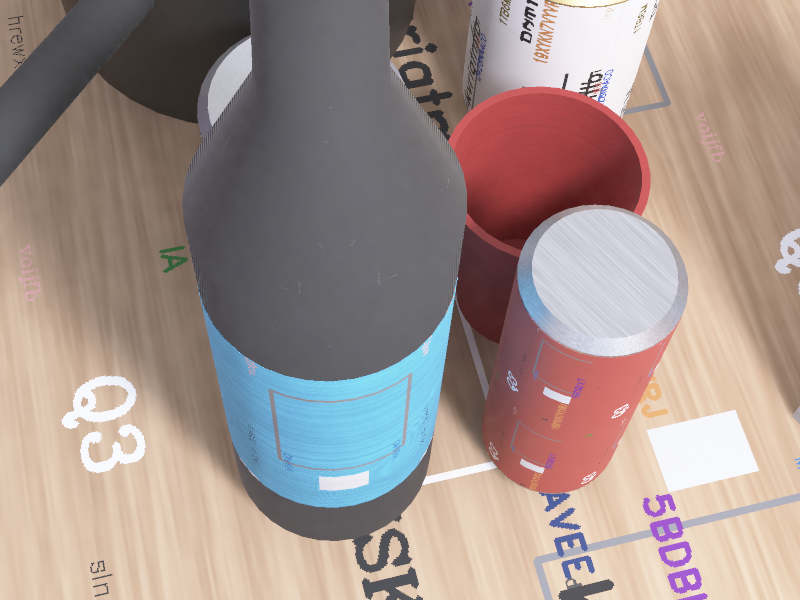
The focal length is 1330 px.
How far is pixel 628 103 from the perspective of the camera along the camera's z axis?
600mm

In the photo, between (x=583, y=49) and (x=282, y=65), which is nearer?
(x=282, y=65)

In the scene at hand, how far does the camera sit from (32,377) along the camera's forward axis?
53.0 centimetres

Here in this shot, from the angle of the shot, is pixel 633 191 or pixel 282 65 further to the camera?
pixel 633 191

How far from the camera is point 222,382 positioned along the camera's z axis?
1.378 feet

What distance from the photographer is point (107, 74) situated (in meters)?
0.588

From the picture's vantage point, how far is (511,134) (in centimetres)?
50.5

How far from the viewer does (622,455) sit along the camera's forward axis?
1.715 ft

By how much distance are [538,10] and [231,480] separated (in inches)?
8.40

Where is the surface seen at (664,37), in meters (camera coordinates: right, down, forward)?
(0.123, -0.122, 0.618)

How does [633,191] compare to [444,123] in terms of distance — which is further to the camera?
[444,123]

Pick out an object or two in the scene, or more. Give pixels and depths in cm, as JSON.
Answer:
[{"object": "can", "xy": [580, 344], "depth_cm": 39.8}]

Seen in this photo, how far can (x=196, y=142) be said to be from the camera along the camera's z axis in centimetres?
58.3

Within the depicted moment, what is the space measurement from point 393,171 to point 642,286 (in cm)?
11.9

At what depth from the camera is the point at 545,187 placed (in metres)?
0.531

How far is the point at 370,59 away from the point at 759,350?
311 mm

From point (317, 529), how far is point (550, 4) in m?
0.212

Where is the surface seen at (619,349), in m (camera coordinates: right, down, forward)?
(0.066, 0.015, 0.398)
